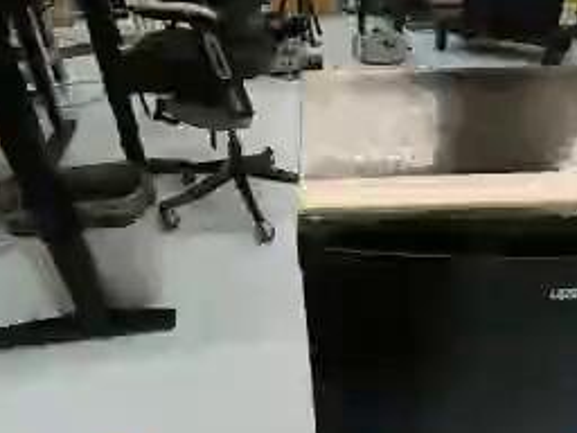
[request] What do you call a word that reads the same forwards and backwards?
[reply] A palindrome
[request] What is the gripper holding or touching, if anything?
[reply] Nothing that can be seen
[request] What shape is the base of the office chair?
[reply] It is star-shaped, with several legs spreading out from a central column.
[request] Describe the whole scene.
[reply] The photo shows an indoor room with a pale floor, slightly blurry. A black boxy object with a lighter, shiny top fills the lower right, while a dark wheeled chair, dark metal legs and a bin with a dark rim are on the left. More furniture and equipment can be seen in the background.
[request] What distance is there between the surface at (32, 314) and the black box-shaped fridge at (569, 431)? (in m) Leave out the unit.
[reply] 1.42
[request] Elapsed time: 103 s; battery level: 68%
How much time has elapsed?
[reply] 103 s
